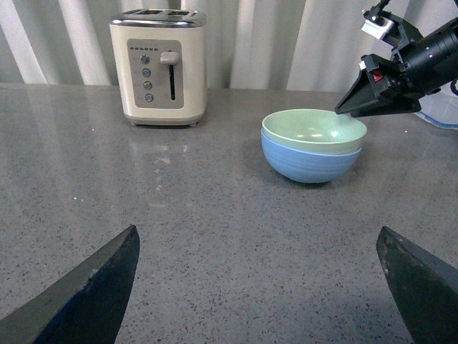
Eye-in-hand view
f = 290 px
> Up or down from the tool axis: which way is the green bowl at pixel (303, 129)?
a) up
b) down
b
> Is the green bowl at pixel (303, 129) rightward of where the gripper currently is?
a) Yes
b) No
a
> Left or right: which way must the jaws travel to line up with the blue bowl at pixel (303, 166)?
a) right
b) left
a
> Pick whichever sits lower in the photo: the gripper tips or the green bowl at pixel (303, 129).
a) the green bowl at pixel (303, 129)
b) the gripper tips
b
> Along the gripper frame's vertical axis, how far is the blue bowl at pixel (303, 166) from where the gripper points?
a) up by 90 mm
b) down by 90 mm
b
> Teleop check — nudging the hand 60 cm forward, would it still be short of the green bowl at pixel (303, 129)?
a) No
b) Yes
a
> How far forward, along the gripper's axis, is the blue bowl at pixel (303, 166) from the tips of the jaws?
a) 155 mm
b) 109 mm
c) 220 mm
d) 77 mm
c
